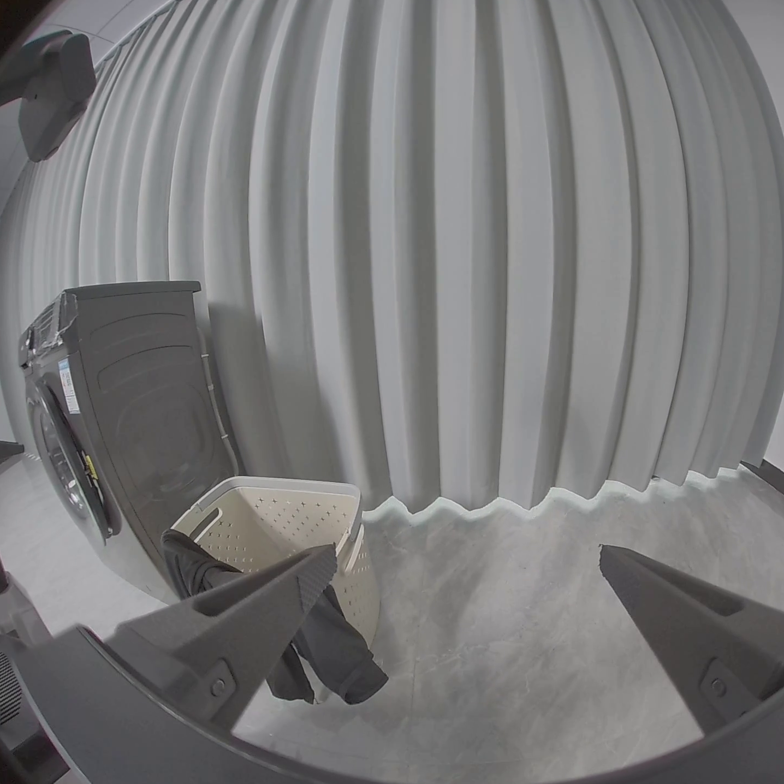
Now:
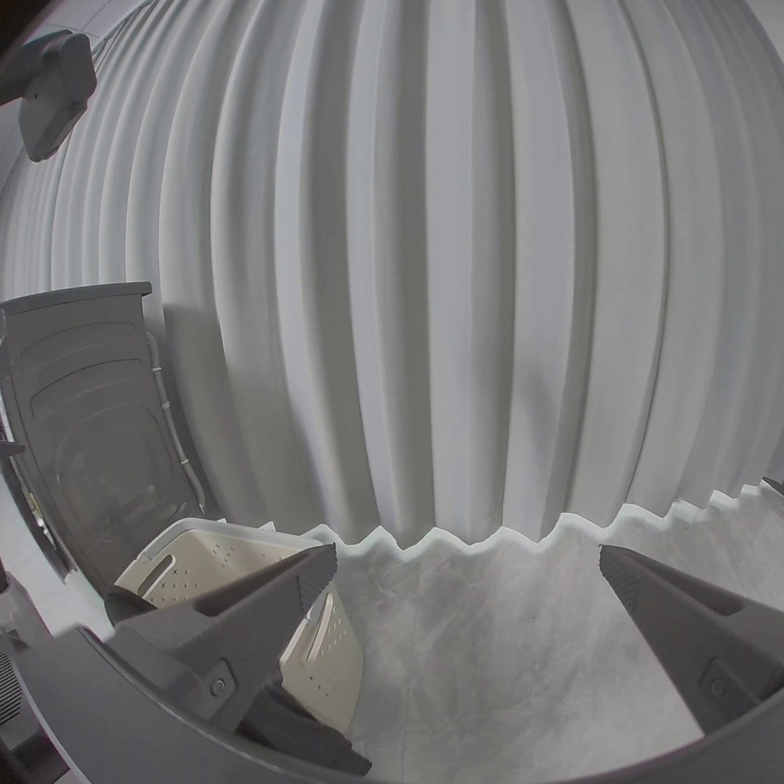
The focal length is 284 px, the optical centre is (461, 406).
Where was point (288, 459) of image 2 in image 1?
[315, 436]
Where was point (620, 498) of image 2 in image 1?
[602, 474]
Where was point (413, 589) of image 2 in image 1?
[421, 546]
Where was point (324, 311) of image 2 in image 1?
[353, 311]
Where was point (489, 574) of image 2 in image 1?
[487, 534]
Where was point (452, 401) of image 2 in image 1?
[456, 385]
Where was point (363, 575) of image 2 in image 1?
[378, 536]
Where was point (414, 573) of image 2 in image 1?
[422, 534]
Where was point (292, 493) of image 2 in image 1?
[317, 467]
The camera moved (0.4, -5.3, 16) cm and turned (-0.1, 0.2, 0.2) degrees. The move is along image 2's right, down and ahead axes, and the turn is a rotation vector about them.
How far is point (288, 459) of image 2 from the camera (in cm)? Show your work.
Same point in image 1: (315, 436)
Lens distortion: too large to triangulate
Depth by eye ≈ 75.7 cm
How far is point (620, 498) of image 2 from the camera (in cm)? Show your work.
Same point in image 1: (602, 474)
Lens distortion: too large to triangulate
Depth by eye ≈ 81.4 cm
